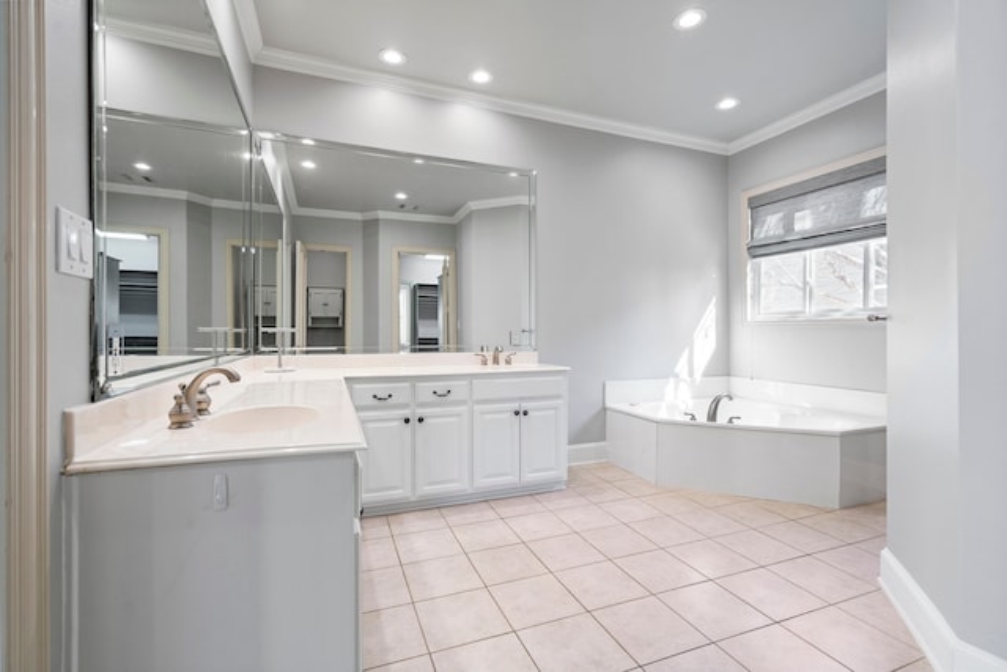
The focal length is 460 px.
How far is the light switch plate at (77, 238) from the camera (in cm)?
97.2
